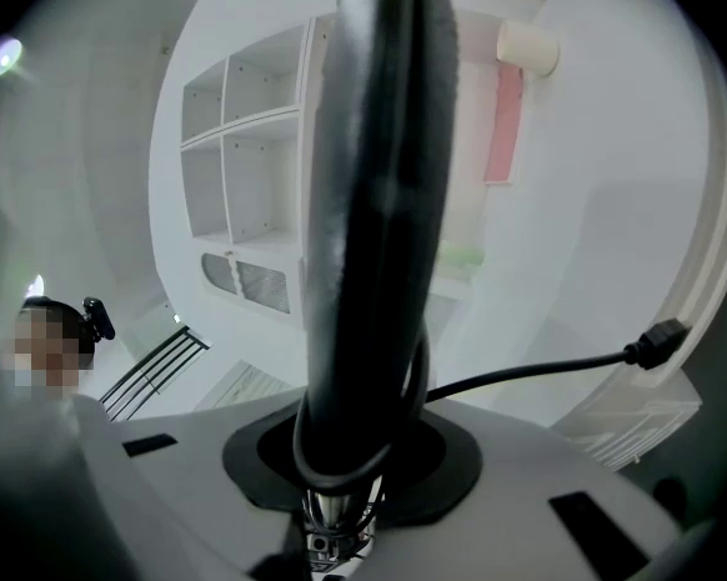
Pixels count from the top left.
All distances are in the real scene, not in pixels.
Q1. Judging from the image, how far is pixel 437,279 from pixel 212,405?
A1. 225 cm.

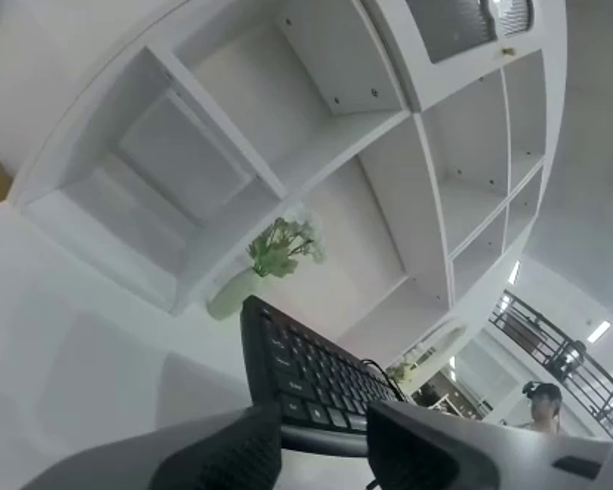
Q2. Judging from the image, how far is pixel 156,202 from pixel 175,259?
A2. 13 cm.

